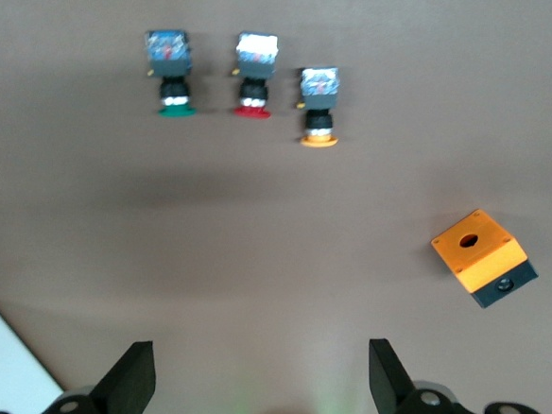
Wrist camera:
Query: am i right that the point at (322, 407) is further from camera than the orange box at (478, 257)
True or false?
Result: true
